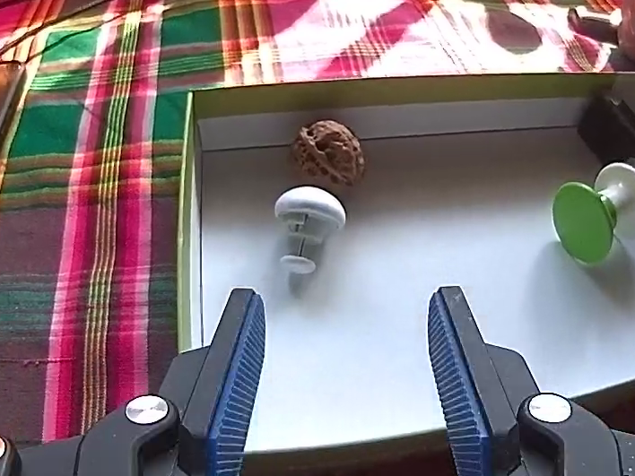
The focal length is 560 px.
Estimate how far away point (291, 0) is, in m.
0.332
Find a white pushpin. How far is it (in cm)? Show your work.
Position in the image: (308, 211)
Edge pixels: (288, 232), (345, 224)
Apparent size = sqrt((345 - 288)^2 + (232 - 224)^2) = 58 px
Physical size: about 2.1 cm
Distance from the camera = focal length * physical size / apparent size = 560 * 2.1 / 58 = 20.3 cm
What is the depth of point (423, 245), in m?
0.213
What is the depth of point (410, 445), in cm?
13.5
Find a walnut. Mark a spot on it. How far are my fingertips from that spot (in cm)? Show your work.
Where the fingertips would meet: pixel (344, 308), depth: about 13.1 cm
Walnut: pixel (327, 150), depth: about 21.1 cm
Ahead = object depth - fingertip depth = 21.1 - 13.1 = 8.0 cm
Right of the fingertips: about -0.7 cm
Down from the fingertips: about -4.0 cm
Distance = sqrt(ahead^2 + right^2 + down^2) = sqrt(8.0^2 + (-0.7)^2 + (-4.0)^2) = 9.0 cm
